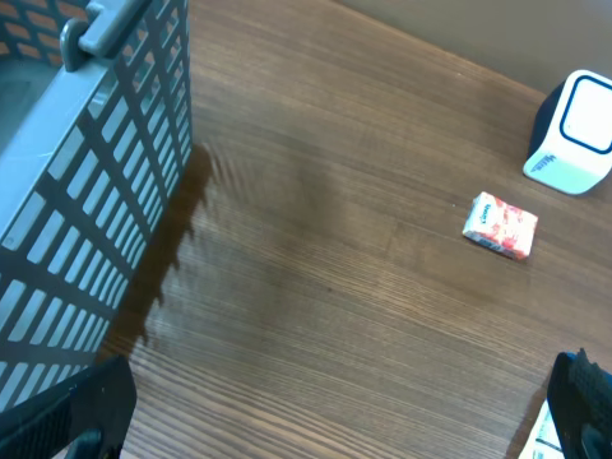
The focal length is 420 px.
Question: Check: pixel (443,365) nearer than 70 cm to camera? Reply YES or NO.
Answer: YES

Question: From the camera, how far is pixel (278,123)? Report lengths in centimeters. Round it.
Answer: around 50 cm

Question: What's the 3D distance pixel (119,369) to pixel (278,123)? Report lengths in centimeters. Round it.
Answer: around 43 cm

